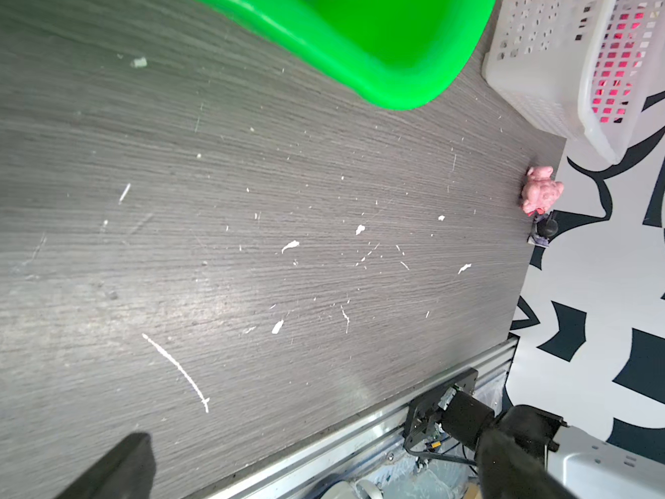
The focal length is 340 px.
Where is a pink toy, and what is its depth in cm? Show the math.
Location: (541, 192)
Endpoints: (542, 167), (542, 213)
Span in pixels = 213 − 167 = 46 px
Real span ≈ 6.6 cm
Distance from the camera = focal length × real span ÷ span in pixels = 340 × 6.6 ÷ 46 = 48.8 cm
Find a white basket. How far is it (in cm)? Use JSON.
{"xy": [572, 60], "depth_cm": 27.1}
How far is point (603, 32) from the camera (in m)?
0.252
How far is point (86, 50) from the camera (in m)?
0.144
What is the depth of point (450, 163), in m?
0.360
